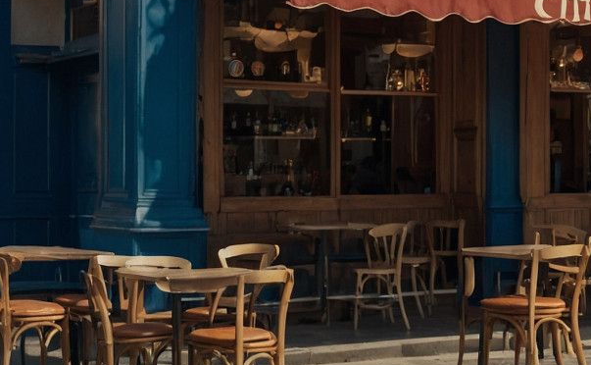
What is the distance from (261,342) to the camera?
7368 millimetres

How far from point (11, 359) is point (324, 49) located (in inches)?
162

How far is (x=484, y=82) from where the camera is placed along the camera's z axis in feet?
38.9

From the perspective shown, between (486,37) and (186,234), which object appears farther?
(486,37)

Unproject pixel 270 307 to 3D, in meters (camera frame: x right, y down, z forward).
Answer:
(-0.19, 0.92, 9.65)

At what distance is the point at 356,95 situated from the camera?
1187 centimetres

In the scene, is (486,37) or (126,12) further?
(486,37)

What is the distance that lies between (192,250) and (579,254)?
3.06 metres

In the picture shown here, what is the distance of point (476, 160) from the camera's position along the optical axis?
11.9 metres

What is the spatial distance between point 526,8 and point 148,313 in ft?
11.6

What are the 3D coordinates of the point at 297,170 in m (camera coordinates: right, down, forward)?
(0.02, -0.11, 11.54)

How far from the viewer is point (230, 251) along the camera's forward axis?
846cm

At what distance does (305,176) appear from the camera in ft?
38.0

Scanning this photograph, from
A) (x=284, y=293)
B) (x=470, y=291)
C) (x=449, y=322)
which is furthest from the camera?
(x=449, y=322)

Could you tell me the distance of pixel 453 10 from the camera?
9265 mm

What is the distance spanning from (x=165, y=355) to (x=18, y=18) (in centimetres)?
446

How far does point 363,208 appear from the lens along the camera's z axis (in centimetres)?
1178

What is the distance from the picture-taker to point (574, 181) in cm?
1255

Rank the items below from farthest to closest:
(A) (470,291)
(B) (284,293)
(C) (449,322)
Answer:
(C) (449,322) → (A) (470,291) → (B) (284,293)

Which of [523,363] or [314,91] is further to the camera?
[314,91]

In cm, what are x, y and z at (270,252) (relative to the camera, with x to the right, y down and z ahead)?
(-16, 45, 845)

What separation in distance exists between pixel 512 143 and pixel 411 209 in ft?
3.63

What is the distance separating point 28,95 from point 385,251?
12.8 feet
